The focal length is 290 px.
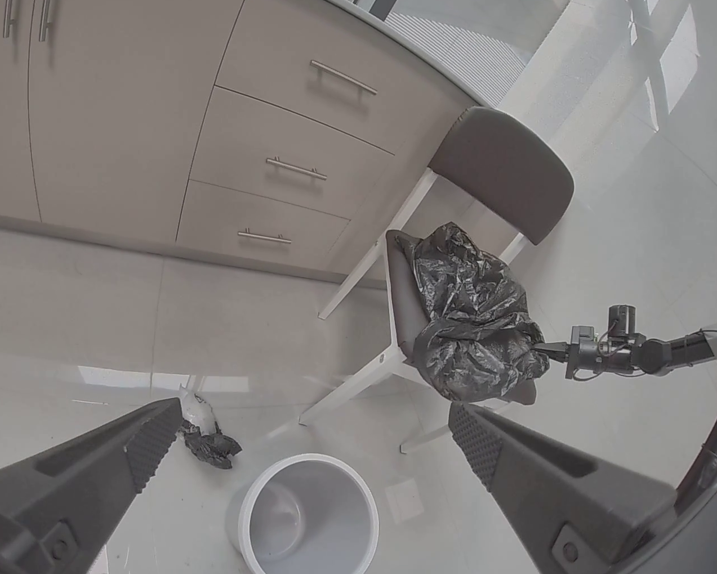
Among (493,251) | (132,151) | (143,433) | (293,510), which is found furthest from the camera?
(493,251)

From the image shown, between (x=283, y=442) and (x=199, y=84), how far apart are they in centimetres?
80.8

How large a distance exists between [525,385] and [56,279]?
1.146 metres

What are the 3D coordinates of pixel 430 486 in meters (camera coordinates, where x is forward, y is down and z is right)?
(0.813, 0.614, 0.238)

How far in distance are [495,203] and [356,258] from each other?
0.472m

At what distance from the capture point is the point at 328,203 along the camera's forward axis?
2.455 feet

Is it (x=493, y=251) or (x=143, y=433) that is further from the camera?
(x=493, y=251)

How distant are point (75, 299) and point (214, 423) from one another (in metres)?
0.479

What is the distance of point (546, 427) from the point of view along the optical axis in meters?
1.021

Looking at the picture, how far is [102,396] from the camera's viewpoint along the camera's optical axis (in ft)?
1.530

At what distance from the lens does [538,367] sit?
1.705 feet

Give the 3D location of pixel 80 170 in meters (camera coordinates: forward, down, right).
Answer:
(0.422, -0.246, -0.591)

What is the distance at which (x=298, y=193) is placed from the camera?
693mm

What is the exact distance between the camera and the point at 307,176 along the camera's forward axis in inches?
26.04

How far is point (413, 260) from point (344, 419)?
491 millimetres

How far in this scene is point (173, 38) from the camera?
323 millimetres

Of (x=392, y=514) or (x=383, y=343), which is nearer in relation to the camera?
(x=392, y=514)

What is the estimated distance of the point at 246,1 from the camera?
1.057ft

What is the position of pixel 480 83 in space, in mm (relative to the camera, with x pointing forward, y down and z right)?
(1134, -912, 595)

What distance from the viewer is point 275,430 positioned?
669 mm

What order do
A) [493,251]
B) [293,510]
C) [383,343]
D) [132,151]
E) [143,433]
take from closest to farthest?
1. [143,433]
2. [132,151]
3. [293,510]
4. [383,343]
5. [493,251]

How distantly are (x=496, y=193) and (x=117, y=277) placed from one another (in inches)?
39.77
